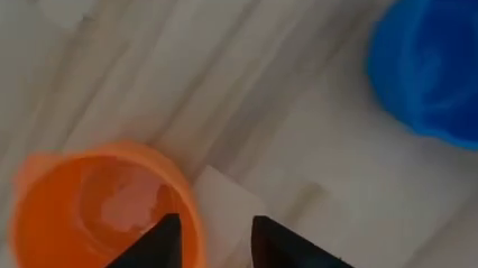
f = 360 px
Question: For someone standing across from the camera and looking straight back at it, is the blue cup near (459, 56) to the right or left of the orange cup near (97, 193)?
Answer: Left

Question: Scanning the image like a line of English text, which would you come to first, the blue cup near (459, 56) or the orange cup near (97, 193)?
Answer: The orange cup

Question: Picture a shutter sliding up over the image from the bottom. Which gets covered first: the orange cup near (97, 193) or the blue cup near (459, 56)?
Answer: The orange cup

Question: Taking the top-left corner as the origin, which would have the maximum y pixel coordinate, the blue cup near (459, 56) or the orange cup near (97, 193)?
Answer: The orange cup

